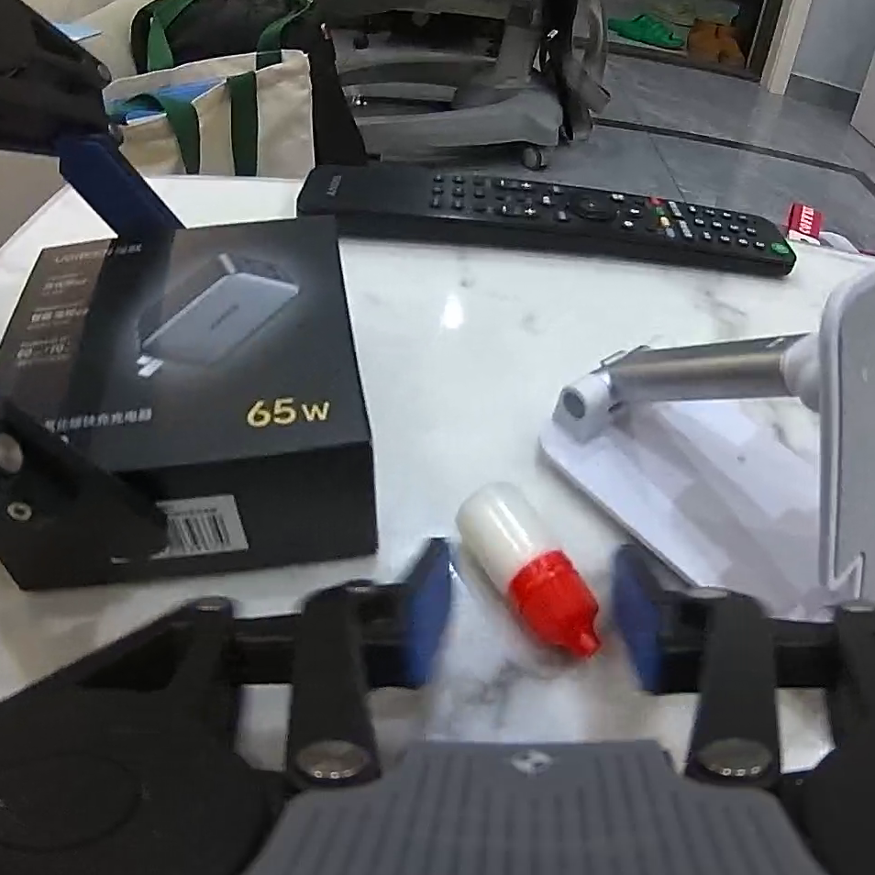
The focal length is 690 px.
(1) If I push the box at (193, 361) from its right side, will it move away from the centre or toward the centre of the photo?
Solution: Away from the centre
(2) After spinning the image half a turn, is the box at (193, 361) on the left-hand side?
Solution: No
